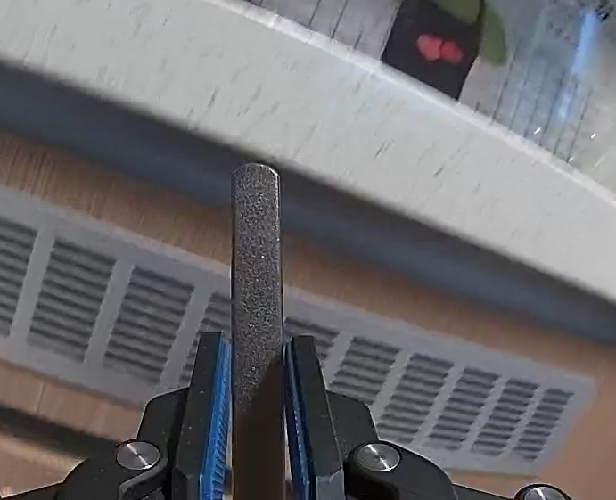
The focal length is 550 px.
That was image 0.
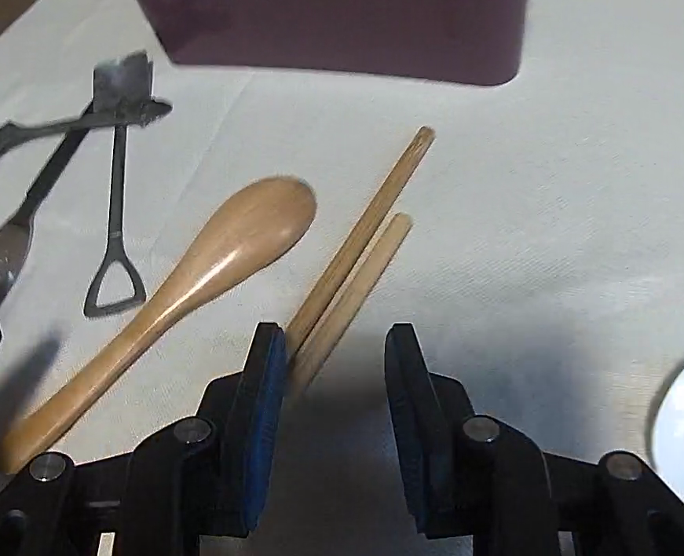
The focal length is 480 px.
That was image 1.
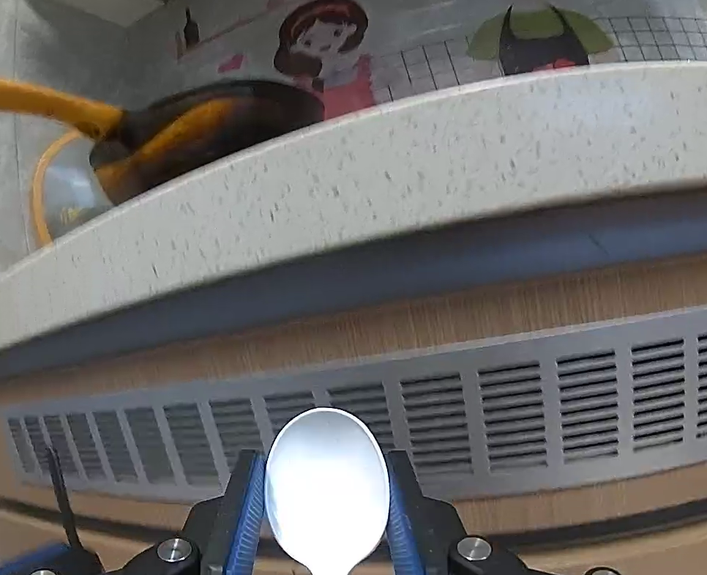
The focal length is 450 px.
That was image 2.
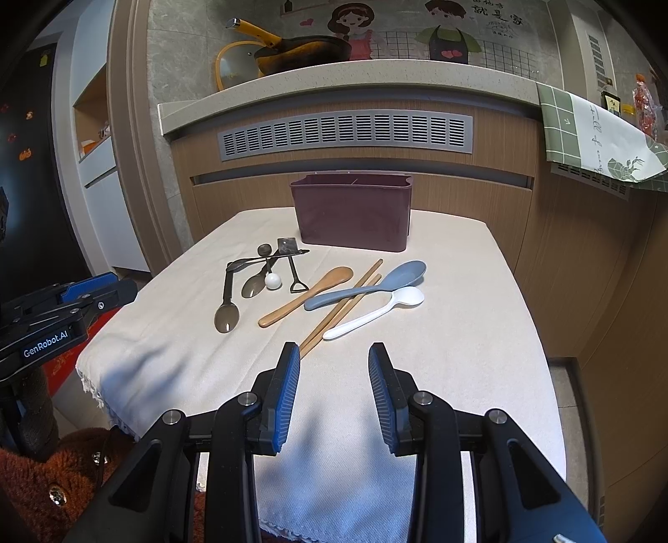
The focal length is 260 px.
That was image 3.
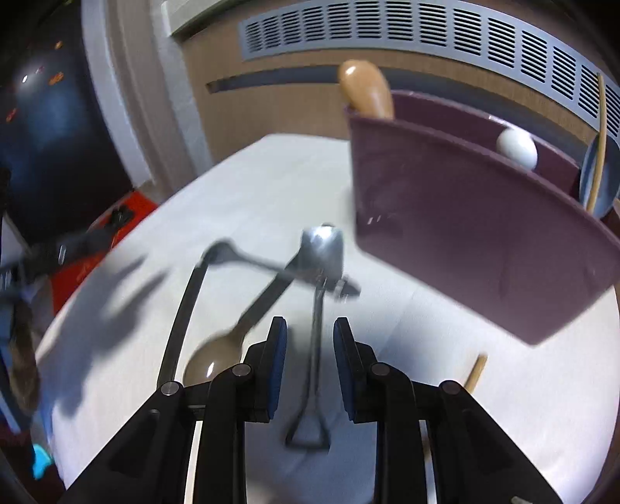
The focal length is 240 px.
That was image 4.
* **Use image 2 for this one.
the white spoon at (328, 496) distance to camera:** 11.0 cm
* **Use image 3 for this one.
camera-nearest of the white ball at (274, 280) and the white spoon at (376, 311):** the white spoon
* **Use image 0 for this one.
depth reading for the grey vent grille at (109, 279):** 23.2 cm
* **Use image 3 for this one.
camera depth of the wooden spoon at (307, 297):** 30.8 cm
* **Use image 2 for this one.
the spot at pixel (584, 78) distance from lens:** 15.2 cm
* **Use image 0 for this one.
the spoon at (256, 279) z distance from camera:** 13.3 cm
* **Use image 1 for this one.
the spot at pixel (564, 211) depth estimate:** 14.4 cm
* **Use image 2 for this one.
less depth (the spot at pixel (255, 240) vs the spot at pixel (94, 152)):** the spot at pixel (255, 240)
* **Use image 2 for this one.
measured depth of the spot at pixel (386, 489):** 10.9 cm
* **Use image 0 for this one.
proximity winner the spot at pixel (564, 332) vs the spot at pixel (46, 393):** the spot at pixel (46, 393)
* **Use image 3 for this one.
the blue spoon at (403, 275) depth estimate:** 31.2 cm
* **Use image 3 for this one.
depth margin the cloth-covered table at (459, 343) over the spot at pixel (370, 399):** 3.7 cm
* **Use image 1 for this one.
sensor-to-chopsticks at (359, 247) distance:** 14.9 cm
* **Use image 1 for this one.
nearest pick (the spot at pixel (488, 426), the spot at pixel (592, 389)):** the spot at pixel (488, 426)
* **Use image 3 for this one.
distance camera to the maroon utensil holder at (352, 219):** 37.5 cm
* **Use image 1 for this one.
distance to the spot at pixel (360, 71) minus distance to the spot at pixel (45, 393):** 4.9 cm
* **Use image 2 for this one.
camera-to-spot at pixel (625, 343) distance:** 17.9 cm
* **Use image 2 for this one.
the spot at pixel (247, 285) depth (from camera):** 23.3 cm
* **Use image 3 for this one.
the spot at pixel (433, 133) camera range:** 41.4 cm
